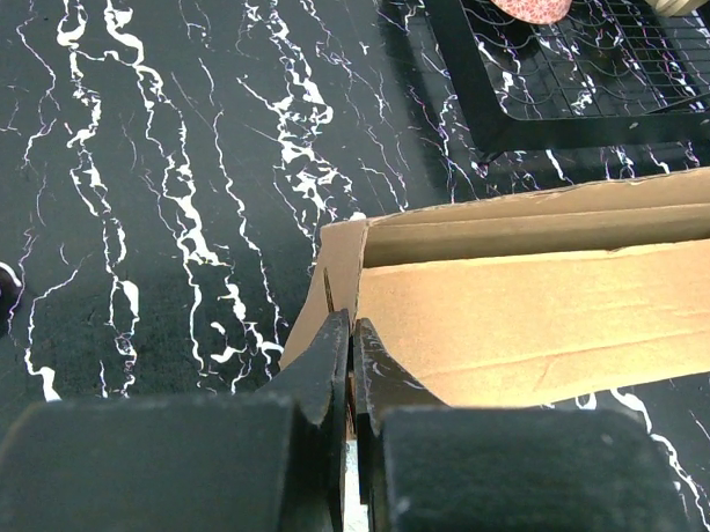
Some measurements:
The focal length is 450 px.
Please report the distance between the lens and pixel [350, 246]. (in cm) 13.2
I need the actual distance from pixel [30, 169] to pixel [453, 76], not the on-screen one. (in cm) 36.8
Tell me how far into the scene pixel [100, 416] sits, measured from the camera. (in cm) 3.4
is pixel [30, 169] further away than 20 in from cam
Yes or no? No
